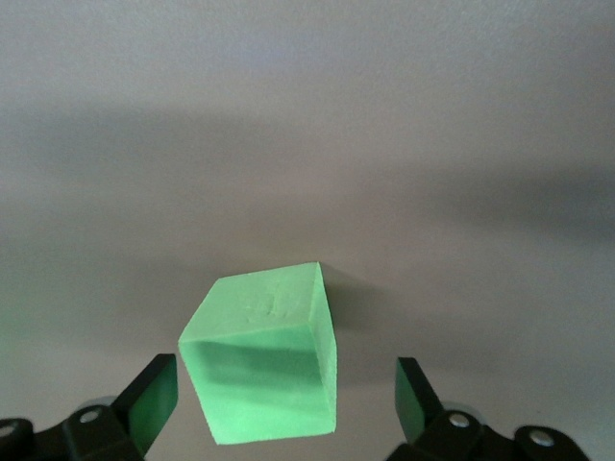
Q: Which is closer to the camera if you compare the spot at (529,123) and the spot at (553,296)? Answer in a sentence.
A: Between the spot at (553,296) and the spot at (529,123), the nearer to the camera turns out to be the spot at (529,123).
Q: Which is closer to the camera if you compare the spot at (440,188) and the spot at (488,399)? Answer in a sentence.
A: Between the spot at (488,399) and the spot at (440,188), the nearer to the camera turns out to be the spot at (440,188).
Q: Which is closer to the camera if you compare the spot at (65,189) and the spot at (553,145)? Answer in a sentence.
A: Between the spot at (553,145) and the spot at (65,189), the nearer to the camera turns out to be the spot at (553,145).
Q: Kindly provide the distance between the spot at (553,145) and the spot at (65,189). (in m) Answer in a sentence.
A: As the crow flies, the spot at (553,145) to the spot at (65,189) is 0.245 metres.
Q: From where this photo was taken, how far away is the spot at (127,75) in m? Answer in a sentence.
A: Measured from the camera, the spot at (127,75) is 0.173 metres away.
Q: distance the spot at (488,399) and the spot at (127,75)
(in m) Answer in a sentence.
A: Taking depth into account, the spot at (488,399) and the spot at (127,75) are 0.271 metres apart.
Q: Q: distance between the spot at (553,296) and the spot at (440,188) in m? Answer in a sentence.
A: The direct distance between the spot at (553,296) and the spot at (440,188) works out to 0.089 metres.
